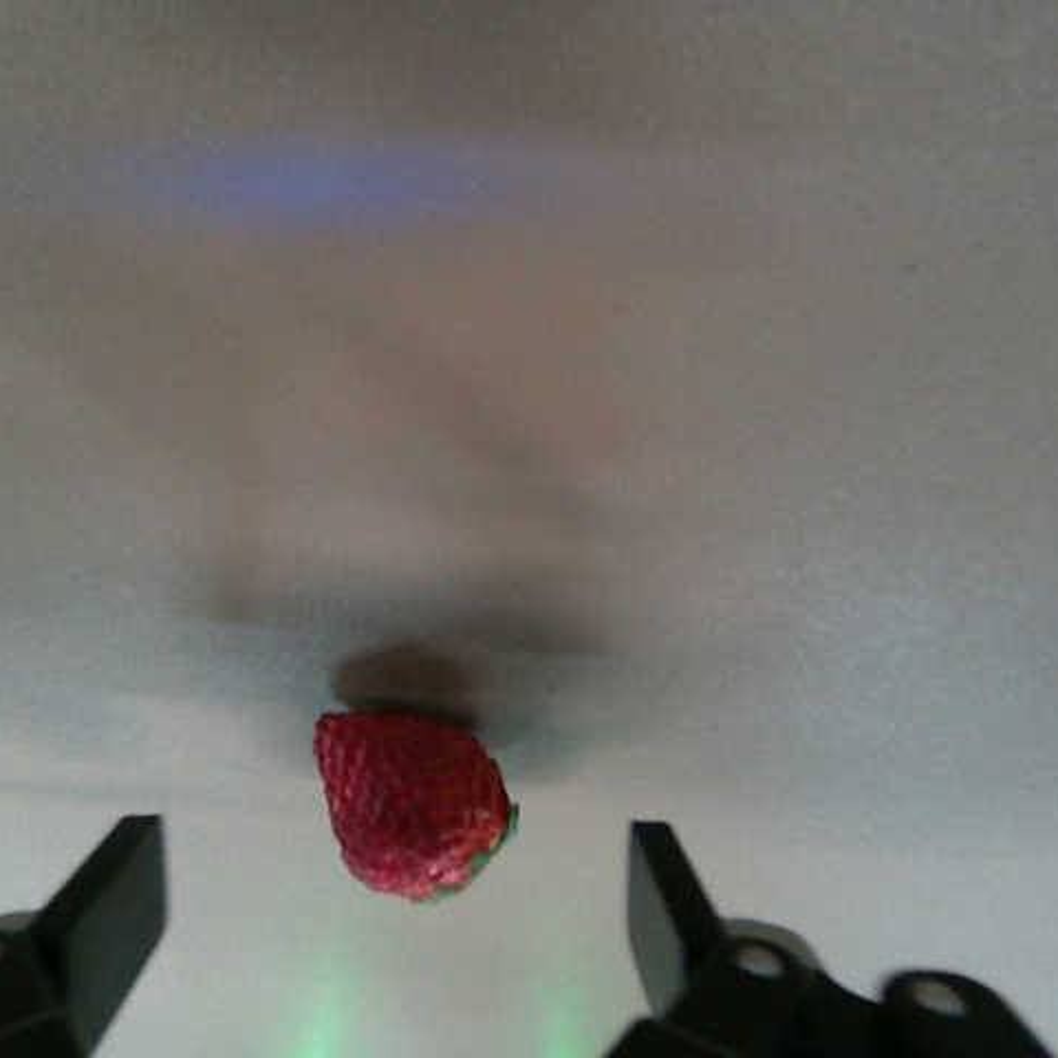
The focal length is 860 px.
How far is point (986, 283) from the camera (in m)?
0.09
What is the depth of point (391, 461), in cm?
11.6
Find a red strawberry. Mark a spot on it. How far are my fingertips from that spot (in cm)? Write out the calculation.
Where the fingertips would meet: pixel (403, 843), depth: about 16.4 cm
Red strawberry: pixel (417, 799), depth: about 14.8 cm
Forward = object depth - fingertip depth = 14.8 - 16.4 = -1.6 cm
Right of the fingertips: about 0.4 cm
Down from the fingertips: about -1.4 cm
Straight-line distance = sqrt(forward^2 + right^2 + down^2) = sqrt((-1.6)^2 + 0.4^2 + (-1.4)^2) = 2.2 cm
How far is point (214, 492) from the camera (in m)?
0.12
